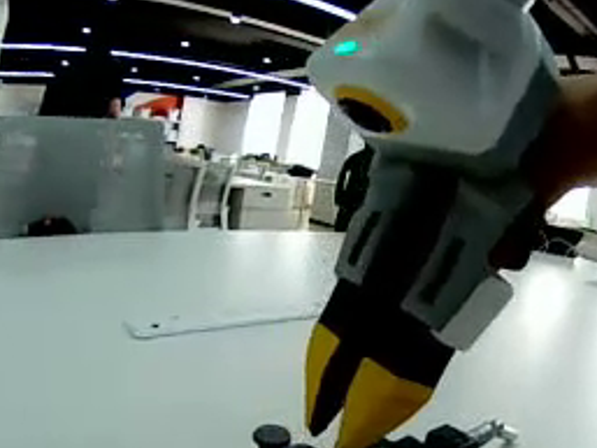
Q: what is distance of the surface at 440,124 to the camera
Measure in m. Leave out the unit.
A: 0.155
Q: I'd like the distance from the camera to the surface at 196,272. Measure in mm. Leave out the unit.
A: 767
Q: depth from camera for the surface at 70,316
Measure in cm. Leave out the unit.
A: 51.9
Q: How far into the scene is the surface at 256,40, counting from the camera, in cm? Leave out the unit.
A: 657.8
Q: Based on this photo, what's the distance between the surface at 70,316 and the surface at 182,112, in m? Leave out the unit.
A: 7.167
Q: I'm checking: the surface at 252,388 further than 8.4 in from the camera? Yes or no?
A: Yes.
